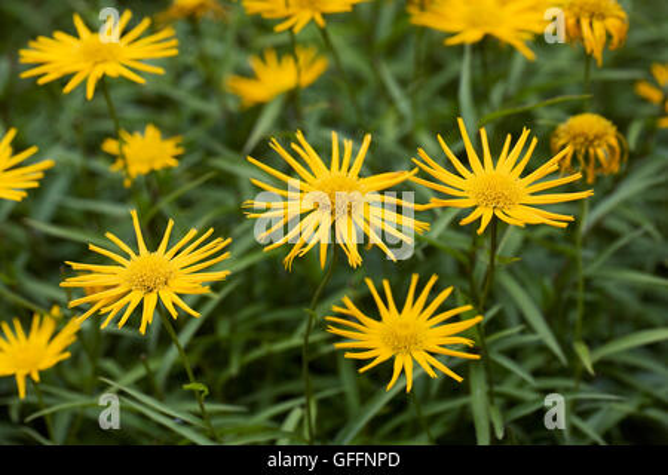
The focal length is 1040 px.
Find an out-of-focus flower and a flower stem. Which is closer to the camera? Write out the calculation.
Out-of-focus flower: pixel (98, 54), depth ≈ 33.5 cm
Flower stem: pixel (306, 346), depth ≈ 29.9 cm
Compare the depths: 29.9 < 33.5
Closer: flower stem
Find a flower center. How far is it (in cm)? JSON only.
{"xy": [496, 190], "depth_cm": 28.6}
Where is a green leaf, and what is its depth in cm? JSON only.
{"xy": [532, 107], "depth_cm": 31.0}
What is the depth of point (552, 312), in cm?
37.4
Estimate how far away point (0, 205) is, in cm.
41.8
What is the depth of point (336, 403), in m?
0.380
